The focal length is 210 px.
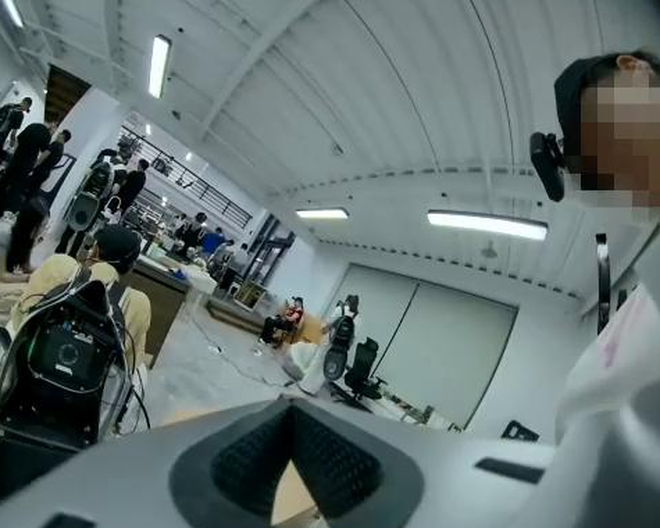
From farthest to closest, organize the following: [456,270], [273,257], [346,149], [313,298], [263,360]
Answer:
[273,257] → [313,298] → [456,270] → [263,360] → [346,149]

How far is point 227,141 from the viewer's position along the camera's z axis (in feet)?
9.089

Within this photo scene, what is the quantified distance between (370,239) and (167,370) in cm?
364.6

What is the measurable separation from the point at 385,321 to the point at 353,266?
1472 mm

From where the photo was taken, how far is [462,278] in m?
3.097

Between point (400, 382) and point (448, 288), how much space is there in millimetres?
1665

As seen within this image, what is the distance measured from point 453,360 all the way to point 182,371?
10.916 ft

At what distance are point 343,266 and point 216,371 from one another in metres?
3.365

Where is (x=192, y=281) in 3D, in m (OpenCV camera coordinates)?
(-1.627, 0.168, 2.142)

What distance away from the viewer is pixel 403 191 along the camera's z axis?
2287 mm

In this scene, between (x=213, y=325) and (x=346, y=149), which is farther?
(x=213, y=325)

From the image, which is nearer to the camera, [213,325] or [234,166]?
[213,325]

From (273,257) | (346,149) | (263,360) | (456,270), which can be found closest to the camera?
(346,149)

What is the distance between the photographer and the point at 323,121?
1.983m

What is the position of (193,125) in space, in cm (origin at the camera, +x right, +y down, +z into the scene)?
(-186.7, -214.5, 245.4)

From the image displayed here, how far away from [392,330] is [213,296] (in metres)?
3.525

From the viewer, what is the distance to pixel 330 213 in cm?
307.0

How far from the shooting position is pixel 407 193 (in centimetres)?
238.1

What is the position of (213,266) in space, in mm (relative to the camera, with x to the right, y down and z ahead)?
(-2837, -15, 4619)

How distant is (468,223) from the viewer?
1.875m

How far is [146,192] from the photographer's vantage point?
451.6cm

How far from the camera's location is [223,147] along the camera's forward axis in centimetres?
295.6
